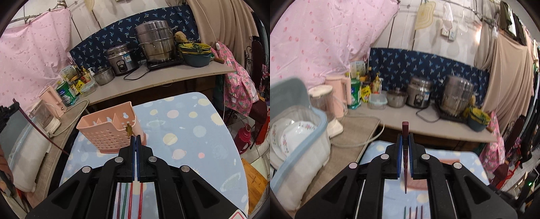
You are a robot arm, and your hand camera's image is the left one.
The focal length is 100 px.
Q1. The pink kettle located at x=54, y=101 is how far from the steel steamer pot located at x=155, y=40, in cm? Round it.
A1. 83

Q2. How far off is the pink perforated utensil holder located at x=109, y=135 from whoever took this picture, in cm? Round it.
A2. 29

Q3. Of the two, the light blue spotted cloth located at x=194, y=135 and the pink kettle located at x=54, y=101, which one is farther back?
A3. pink kettle

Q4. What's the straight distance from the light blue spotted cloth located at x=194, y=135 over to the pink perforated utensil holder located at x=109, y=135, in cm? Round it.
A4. 26

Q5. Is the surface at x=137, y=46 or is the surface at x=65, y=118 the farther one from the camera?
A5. surface at x=137, y=46

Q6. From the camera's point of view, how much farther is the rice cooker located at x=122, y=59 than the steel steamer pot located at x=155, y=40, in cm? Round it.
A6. 20

